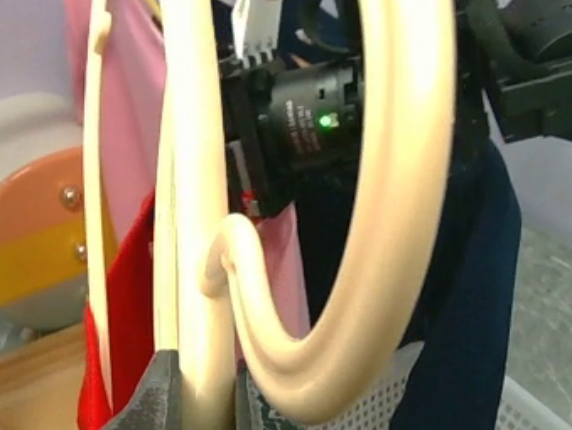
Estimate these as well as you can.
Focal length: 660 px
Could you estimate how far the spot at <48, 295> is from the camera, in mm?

746 mm.

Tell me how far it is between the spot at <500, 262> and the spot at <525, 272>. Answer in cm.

50.4 cm.

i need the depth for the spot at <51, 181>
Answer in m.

0.680 m.

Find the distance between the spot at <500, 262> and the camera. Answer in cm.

48.7 cm.

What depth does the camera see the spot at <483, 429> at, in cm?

51.6 cm.

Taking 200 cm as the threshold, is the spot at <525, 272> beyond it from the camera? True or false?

False.

